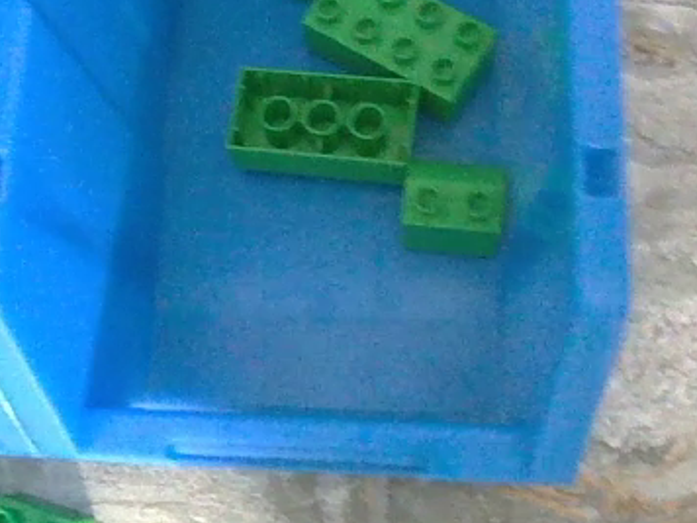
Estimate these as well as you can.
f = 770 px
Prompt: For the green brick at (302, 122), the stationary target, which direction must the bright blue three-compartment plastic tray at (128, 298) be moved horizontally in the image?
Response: Right.

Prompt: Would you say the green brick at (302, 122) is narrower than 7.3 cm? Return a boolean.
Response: True

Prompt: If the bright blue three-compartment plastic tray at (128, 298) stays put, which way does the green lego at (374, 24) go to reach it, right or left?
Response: Left.

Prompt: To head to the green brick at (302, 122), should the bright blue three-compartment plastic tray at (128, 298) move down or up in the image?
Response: Up.

